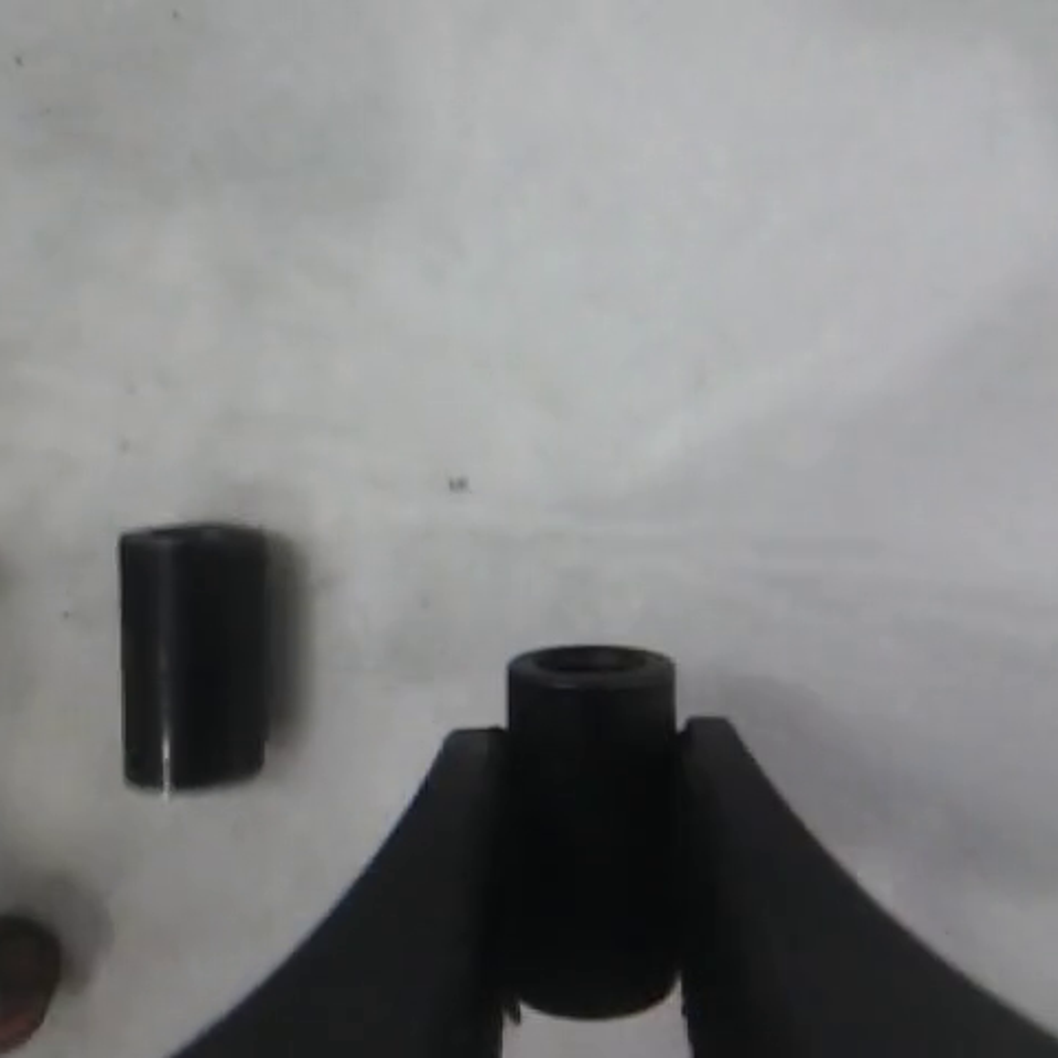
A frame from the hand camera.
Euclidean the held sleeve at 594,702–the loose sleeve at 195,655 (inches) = 3
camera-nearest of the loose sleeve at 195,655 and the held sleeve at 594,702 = held sleeve
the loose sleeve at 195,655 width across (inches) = 1
